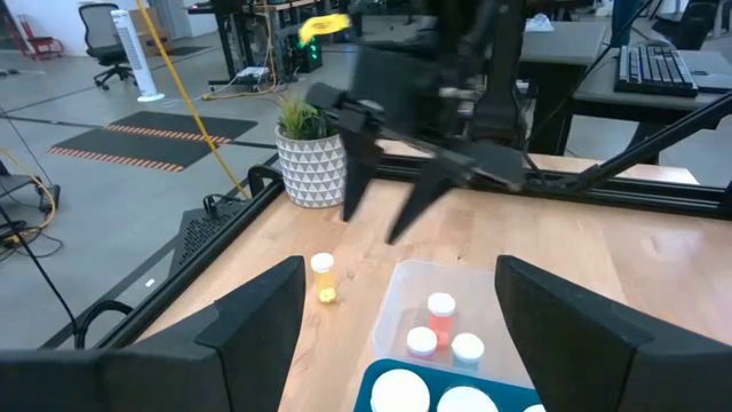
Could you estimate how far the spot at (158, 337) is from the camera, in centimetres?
The camera is 6.2 centimetres from the spot at (158, 337).
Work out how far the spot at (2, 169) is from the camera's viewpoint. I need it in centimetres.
Somewhere near 244.5 centimetres.
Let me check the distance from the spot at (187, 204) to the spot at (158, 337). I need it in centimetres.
Approximately 246.7 centimetres.
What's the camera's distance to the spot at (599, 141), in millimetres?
About 2442 millimetres.
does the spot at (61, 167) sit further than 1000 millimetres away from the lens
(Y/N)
Y
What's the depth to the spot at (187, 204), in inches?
The spot at (187, 204) sits about 89.6 inches away.
